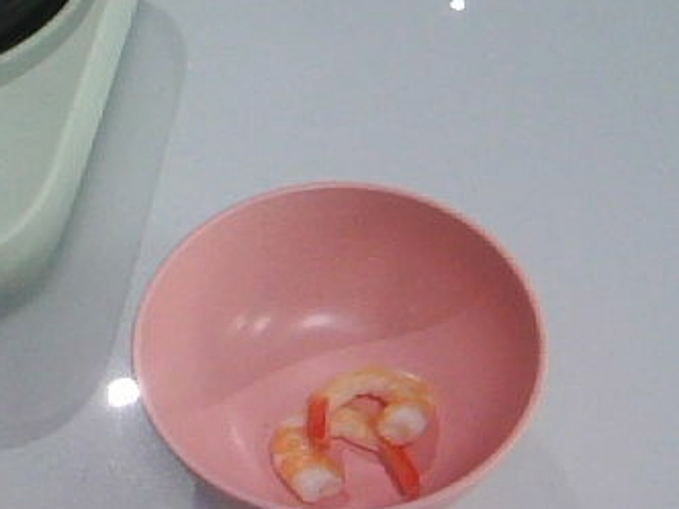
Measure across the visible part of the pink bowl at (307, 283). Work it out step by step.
Physical size ≈ 13.0 cm
Edges: (136, 355), (542, 355)
Apparent size = 542 − 136 = 406 px
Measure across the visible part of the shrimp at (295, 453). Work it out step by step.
Physical size ≈ 3.1 cm
Edges: (275, 431), (332, 496)
Apparent size = √((332 − 275)² + (496 − 431)²) = 86 px
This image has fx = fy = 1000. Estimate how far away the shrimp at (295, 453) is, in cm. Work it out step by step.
Distance from the camera = focal length × physical size ÷ apparent size = 1000 × 3.1 ÷ 86 = 36.0 cm
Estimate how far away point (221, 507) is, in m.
0.36
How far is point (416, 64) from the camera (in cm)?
48.6
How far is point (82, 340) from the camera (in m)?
0.41
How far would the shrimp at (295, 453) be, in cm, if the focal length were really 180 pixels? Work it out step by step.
Distance from the camera = focal length × physical size ÷ apparent size = 180 × 3.1 ÷ 86 = 6.5 cm
